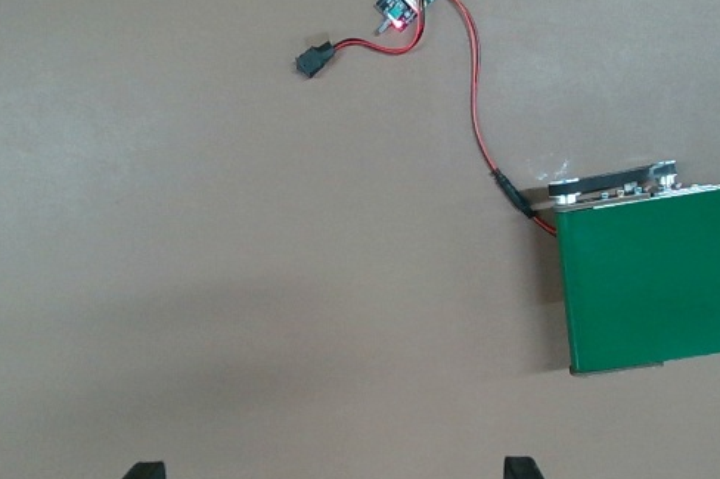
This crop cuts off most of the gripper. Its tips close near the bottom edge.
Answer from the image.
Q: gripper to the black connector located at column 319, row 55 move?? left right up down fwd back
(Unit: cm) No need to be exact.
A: 4 centimetres to the left; 22 centimetres up; 39 centimetres forward
